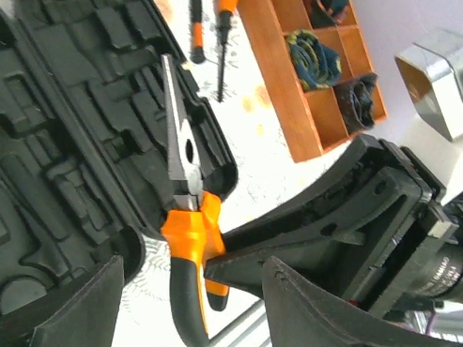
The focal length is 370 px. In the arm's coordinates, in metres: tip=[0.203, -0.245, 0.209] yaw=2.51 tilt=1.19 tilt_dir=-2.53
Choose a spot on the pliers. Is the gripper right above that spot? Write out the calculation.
Pliers: at (191, 232)
Spot straight below the gripper: (48, 277)
Offset right in the image ≈ 0.017 m
Offset up in the image ≈ 0.019 m
Image right, in the arm's axes = (cos(yaw), sin(yaw)) = (cos(2.51), sin(2.51)) = (-0.807, 0.590)
Image up, in the arm's axes = (-sin(yaw), cos(yaw)) = (-0.590, -0.807)
Move = offset right · image right + offset up · image up = 0.017 · (-0.807, 0.590) + 0.019 · (-0.590, -0.807) = (-0.025, -0.005) m
New position = tip + move = (0.203, -0.245) + (-0.025, -0.005) = (0.178, -0.250) m
Length of the move = √((-0.025)² + (-0.005)²) = 0.025 m
Lined up (within 0.02 m)? 0.025 ≥ 0.02, so no
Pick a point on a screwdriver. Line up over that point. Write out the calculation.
Screwdriver: at (228, 9)
Spot straight below the gripper: (48, 277)
Offset right in the image ≈ 0.193 m
Offset up in the image ≈ 0.348 m
Image right, in the arm's axes = (cos(yaw), sin(yaw)) = (cos(2.51), sin(2.51)) = (-0.807, 0.590)
Image up, in the arm's axes = (-sin(yaw), cos(yaw)) = (-0.590, -0.807)
Move = offset right · image right + offset up · image up = 0.193 · (-0.807, 0.590) + 0.348 · (-0.590, -0.807) = (-0.361, -0.167) m
New position = tip + move = (0.203, -0.245) + (-0.361, -0.167) = (-0.158, -0.412) m
Length of the move = √((-0.361)² + (-0.167)²) = 0.398 m
Lined up before moving (within 0.02 m)? 0.398 ≥ 0.02, so no
